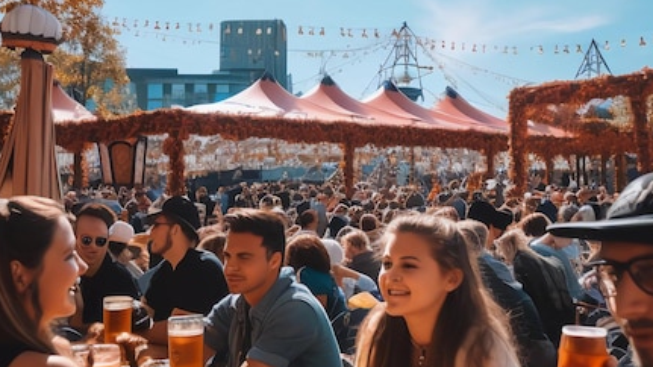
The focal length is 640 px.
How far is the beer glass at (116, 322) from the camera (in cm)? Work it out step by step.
Edge pixels: (115, 296), (115, 342)
Physical size ≈ 19.4 cm
Size in pixels = 342 − 296 = 46 px
Depth = focal length × physical size / size in pixels = 640 × 19.4 / 46 = 269.9 cm
